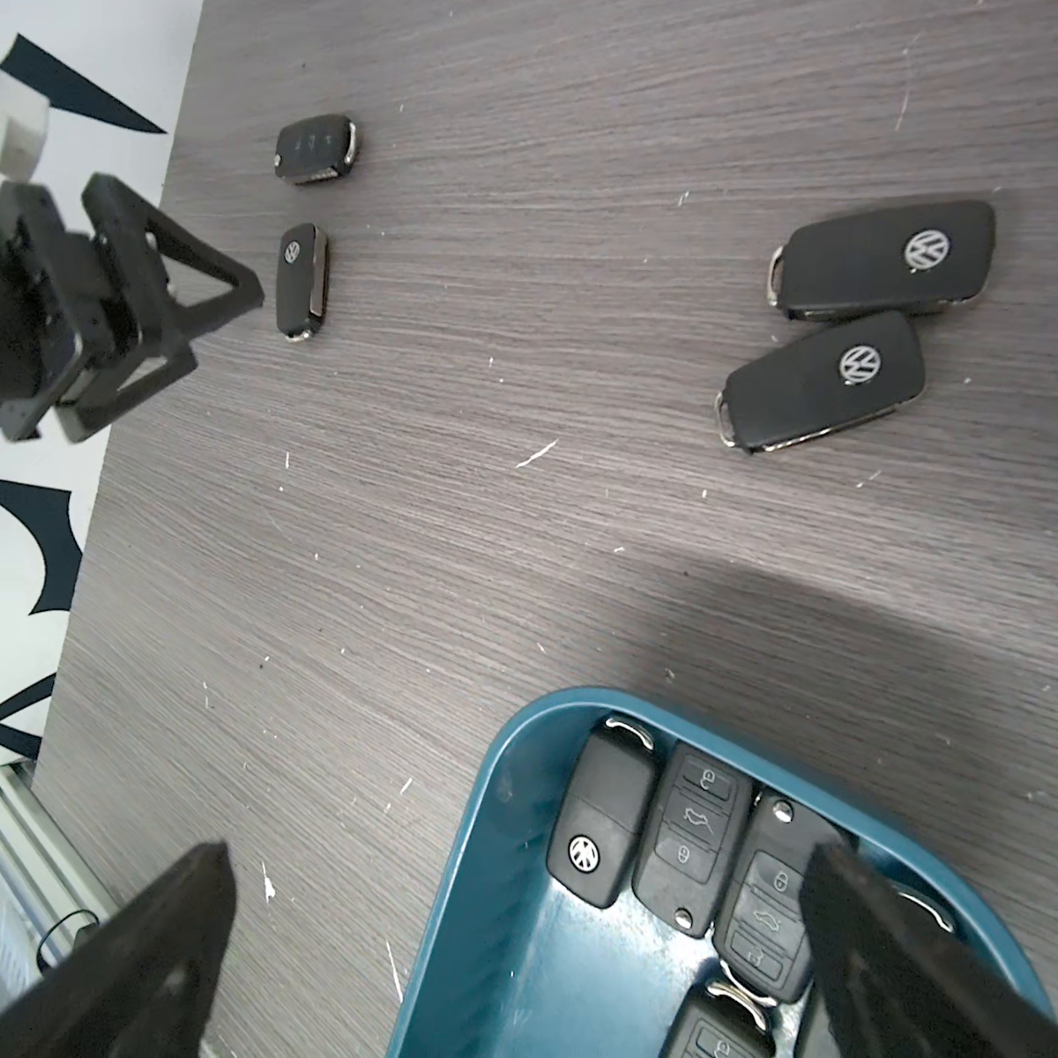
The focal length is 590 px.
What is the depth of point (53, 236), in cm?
23.2
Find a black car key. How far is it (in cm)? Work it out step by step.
Location: (845, 372)
Opposite edges: (803, 338), (832, 431)
Span in pixels = sqrt((832 - 803)**2 + (431 - 338)**2) = 97 px
Physical span ~ 3.4 cm
Depth = focal length * physical span / span in pixels = 590 * 3.4 / 97 = 20.7 cm
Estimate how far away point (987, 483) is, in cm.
19.8
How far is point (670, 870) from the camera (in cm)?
21.6
